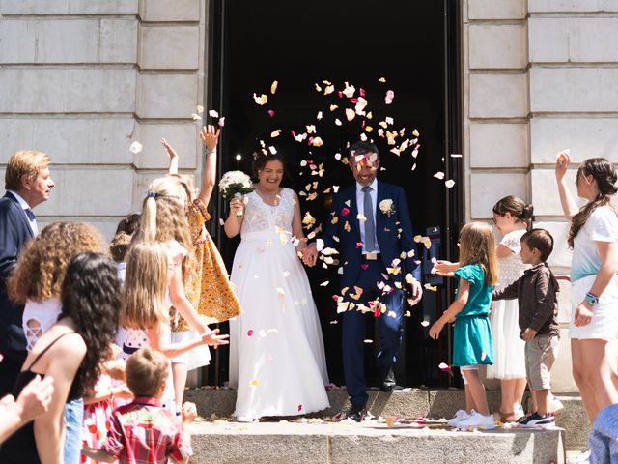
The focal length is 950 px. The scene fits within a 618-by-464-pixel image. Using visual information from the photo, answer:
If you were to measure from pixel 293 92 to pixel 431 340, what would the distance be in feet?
17.5

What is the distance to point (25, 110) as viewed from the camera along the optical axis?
27.7 ft

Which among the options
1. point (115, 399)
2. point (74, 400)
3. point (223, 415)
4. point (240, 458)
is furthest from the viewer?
point (223, 415)

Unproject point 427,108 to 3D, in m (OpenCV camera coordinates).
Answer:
(1.89, -1.97, 15.16)

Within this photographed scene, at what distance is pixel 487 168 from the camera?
8383mm

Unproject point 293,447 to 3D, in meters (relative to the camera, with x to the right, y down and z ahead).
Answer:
(-0.11, 1.42, 6.27)

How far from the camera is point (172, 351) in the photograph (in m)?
5.26

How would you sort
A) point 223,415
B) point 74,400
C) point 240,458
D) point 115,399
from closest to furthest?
point 74,400
point 115,399
point 240,458
point 223,415

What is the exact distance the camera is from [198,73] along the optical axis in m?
8.62

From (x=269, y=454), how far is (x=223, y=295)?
1473 millimetres

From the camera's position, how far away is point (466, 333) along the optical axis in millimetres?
7102

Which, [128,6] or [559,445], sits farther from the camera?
[128,6]

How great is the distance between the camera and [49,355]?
385 cm

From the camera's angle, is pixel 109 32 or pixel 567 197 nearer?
pixel 567 197

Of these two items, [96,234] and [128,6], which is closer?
[96,234]

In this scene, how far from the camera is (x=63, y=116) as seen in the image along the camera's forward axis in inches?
332

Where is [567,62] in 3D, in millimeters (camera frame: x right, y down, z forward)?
(2276, -1493, 8352)

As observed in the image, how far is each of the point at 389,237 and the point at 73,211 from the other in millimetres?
2769

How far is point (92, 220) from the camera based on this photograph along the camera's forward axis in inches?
327

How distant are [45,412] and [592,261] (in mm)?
3839

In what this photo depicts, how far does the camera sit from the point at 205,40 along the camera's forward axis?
873 cm

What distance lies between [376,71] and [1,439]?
1176 cm

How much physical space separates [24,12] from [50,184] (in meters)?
3.37
